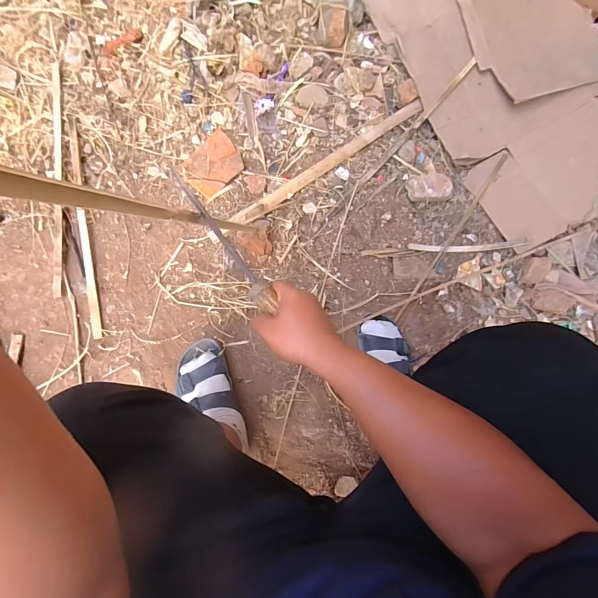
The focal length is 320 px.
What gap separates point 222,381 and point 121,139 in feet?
2.149

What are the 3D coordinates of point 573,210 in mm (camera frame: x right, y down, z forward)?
(645, -208, 754)

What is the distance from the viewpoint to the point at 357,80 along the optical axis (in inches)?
33.38

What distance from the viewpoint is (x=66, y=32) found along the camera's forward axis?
2.659 ft

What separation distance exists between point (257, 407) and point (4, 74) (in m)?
1.014

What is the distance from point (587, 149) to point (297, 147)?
0.701 meters

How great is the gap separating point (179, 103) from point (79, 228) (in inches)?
15.74

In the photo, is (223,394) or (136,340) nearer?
(223,394)

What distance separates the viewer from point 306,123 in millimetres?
825

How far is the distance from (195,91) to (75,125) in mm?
304

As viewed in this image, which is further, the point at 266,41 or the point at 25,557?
the point at 266,41

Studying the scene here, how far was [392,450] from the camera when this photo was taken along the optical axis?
0.984ft

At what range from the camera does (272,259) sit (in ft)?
2.524

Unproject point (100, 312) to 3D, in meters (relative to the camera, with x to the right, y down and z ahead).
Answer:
(-0.448, 0.031, 0.725)

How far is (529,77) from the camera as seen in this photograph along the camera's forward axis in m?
0.808

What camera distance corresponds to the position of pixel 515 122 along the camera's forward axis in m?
0.817

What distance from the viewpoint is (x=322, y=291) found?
0.756 m

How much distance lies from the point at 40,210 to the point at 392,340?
34.52 inches

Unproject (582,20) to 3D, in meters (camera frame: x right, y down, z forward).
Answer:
(0.745, -0.732, 0.846)

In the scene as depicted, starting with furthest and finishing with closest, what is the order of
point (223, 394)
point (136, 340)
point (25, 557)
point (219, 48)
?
point (219, 48), point (136, 340), point (223, 394), point (25, 557)

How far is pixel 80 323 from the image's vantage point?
2.356ft

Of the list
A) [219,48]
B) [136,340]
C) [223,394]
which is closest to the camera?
[223,394]

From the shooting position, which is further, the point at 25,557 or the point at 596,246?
the point at 596,246
